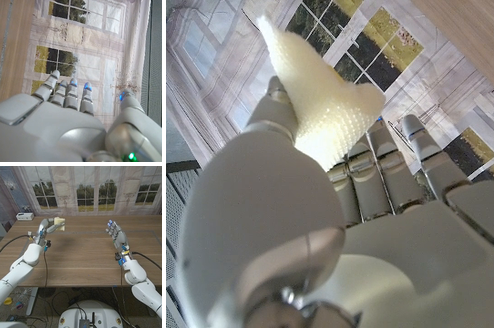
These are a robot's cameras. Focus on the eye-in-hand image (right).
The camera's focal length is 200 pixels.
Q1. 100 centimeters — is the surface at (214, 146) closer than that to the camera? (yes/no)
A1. Yes

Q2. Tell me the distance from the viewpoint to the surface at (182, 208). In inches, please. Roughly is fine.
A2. 52 inches

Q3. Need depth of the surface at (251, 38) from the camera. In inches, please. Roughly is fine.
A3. 26 inches

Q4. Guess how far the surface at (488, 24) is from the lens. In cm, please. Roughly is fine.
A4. 31 centimeters

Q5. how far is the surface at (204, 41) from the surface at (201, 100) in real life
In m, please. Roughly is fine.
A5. 0.19 meters

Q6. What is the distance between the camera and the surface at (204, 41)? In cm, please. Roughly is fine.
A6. 76 centimeters

